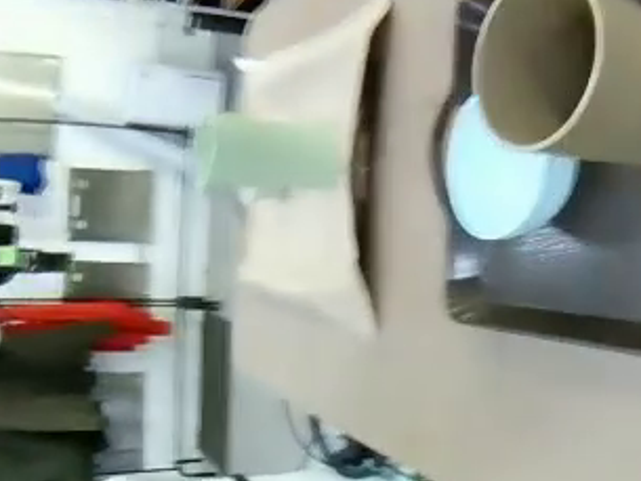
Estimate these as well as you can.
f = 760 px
the spot at (97,391) depth (from camera) = 14 feet
distance from the spot at (97,391) to the spot at (127,307) = 2 feet
farther one between the spot at (337,76) and the spot at (133,314) = the spot at (133,314)
the spot at (127,307) depth = 14 feet
camera depth of the spot at (61,456) = 13 feet
the spot at (238,450) range from camera = 13 feet
measured depth of the spot at (181,431) = 14 feet
